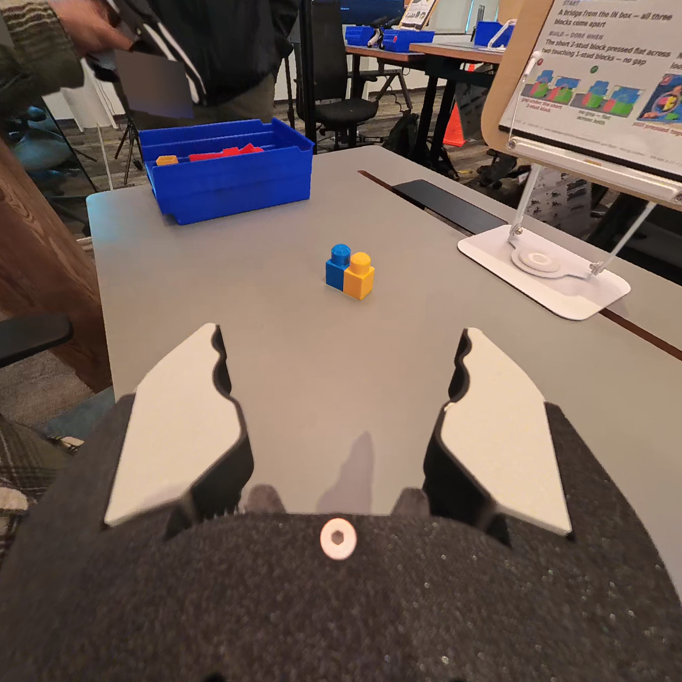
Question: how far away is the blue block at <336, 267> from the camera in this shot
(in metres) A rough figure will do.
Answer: 0.39 m.

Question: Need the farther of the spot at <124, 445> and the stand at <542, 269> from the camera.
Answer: The stand at <542, 269> is deeper.

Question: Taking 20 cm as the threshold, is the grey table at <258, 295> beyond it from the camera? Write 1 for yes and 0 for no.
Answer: 1

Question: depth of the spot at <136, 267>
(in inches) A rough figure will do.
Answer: Approximately 17 in.

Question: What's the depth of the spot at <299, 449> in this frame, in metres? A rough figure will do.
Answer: The depth is 0.27 m.

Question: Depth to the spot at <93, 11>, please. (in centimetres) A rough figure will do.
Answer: The depth is 38 cm.

